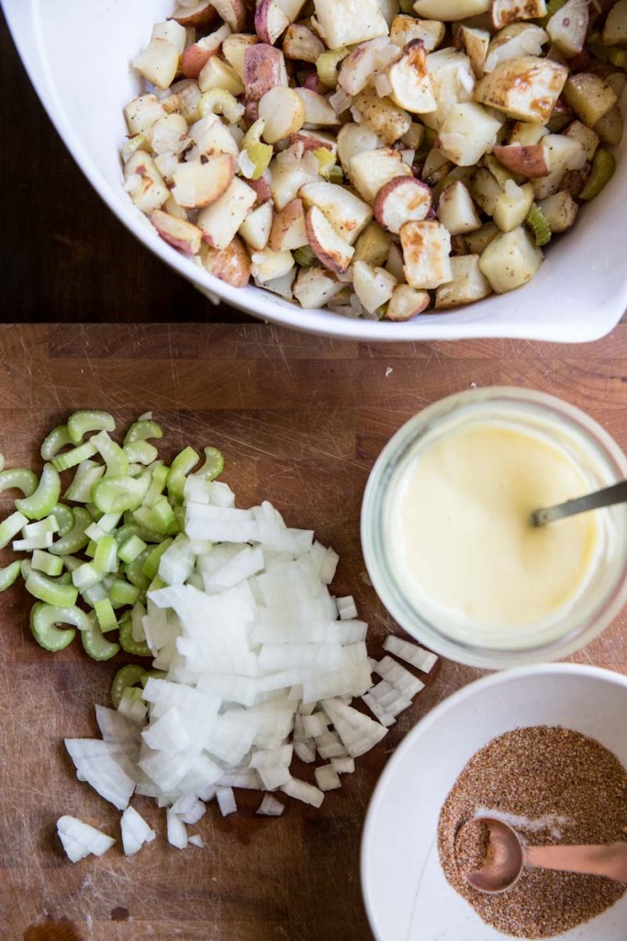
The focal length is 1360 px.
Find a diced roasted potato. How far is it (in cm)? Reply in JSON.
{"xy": [523, 87], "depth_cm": 43.3}
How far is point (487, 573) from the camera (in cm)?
47.1
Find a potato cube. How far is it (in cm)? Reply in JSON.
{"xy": [426, 254], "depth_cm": 44.3}
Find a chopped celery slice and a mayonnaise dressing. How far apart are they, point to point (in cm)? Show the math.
Chopped celery slice: at (50, 621), depth ≈ 49.9 cm
Mayonnaise dressing: at (490, 527), depth ≈ 47.0 cm
Difference in the image plane ≈ 16.1 cm
Depth difference = 49.9 - 47.0 = 2.9 cm
Total distance = √(difference in the image plane² + depth difference²) = √(16.1² + 2.9²) = 16.4 cm
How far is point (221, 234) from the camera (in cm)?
44.1
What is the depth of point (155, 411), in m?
0.509
